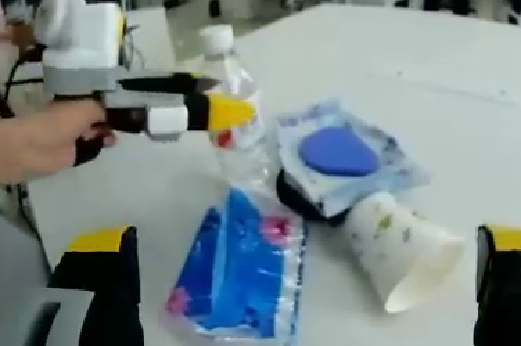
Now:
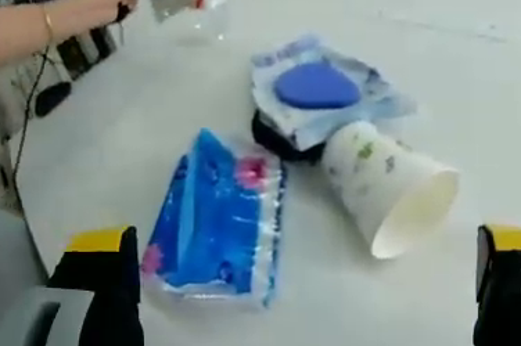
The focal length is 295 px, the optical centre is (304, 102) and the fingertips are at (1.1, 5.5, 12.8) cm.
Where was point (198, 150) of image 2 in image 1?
[229, 207]
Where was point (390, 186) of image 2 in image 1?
[405, 254]
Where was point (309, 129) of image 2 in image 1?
[334, 197]
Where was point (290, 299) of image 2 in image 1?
out of view
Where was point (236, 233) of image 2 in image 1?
[261, 284]
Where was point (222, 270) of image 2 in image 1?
[247, 316]
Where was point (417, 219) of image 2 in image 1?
[426, 280]
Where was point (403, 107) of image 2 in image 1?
[419, 178]
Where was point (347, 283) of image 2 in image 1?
[362, 335]
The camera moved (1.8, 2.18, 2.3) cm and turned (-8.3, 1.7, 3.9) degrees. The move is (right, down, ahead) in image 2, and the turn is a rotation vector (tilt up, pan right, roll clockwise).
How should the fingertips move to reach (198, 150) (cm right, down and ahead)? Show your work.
In image 1: (229, 207)
Lens distortion: small
Corrected for the turn = (229, 207) rotated by (8.3, -1.7, -3.9) degrees = (229, 166)
Shift in x = 229 - 198 = 31 px
Pixels from centre = 229 - 304 = -75 px
Depth = (focal length * move right - pixels from centre * move ahead) / shift = (295 * 1.8 - (-75) * 2.3) / 31 = (531 - (-172.5)) / 31 = 703.5 / 31 = 22.7 cm
Right of the camera: about -8.6 cm
Down from the camera: about 3.9 cm
Offset = (right, down, depth) - fingertips = (-8.6, 3.9, 22.7) - (1.1, 5.5, 12.8) = (-9.7, -1.6, 9.9) cm
Between the fingers? no
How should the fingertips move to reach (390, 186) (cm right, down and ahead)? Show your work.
In image 1: (405, 254)
Lens distortion: too large to triangulate
Depth by eye: about 15.0 cm
Right of the camera: about 4.6 cm
Down from the camera: about 4.5 cm
Offset = (right, down, depth) - fingertips = (4.6, 4.5, 15.0) - (1.1, 5.5, 12.8) = (3.5, -1.0, 2.2) cm
Between the fingers? no
